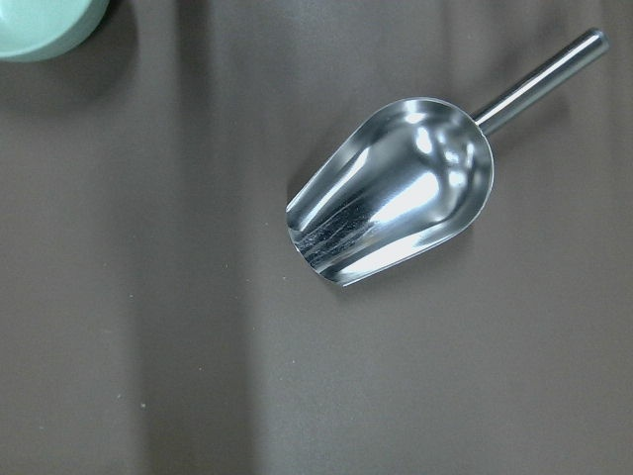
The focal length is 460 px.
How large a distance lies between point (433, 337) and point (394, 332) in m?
0.03

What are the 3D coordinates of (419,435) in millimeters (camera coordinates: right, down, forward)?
(77, 150, 344)

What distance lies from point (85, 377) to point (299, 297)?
17.1cm

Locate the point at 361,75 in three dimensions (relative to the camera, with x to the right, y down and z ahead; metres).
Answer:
(0.032, -0.118, 0.336)

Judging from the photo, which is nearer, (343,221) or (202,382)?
(343,221)

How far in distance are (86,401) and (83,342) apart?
0.145 feet

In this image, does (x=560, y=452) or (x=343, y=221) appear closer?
(x=343, y=221)

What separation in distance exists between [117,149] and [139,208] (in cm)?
4.6

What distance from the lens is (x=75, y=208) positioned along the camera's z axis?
1.113 ft

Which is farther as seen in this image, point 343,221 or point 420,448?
point 420,448

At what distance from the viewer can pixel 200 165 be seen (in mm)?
338

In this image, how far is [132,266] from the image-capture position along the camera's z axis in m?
0.34

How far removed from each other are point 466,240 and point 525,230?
4.5 cm

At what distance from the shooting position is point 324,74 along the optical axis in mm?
336

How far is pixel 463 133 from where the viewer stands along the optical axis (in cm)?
30.1

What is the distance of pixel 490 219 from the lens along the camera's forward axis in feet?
1.11

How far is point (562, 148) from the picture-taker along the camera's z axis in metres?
0.34

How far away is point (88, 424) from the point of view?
0.34 metres

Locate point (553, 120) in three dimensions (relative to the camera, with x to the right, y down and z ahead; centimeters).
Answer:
(17.4, -8.5, 33.7)

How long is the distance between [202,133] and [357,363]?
207mm

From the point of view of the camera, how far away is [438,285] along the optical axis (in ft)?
1.12
